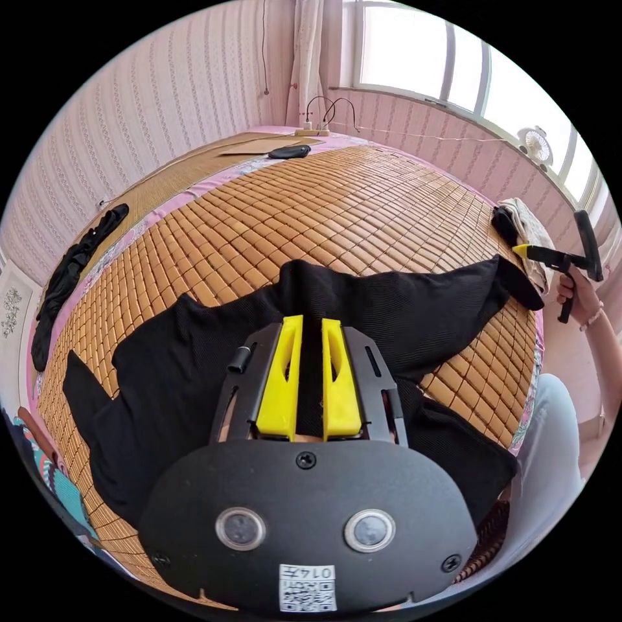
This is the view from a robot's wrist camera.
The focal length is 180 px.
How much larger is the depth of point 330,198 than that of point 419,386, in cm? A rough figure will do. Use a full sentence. The depth offset of point 330,198 relative to point 419,386 is 16 centimeters.
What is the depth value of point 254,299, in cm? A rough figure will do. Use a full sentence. The distance from the camera to point 254,299 comes out to 20 centimeters.
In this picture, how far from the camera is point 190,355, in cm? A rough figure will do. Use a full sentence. The range from the camera to point 190,355 is 18 centimeters.
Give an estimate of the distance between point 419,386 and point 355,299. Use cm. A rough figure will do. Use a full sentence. Between point 419,386 and point 355,299, the distance is 12 centimeters.
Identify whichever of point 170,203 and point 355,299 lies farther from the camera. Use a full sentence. Looking at point 170,203 and point 355,299, the one further back is point 170,203.
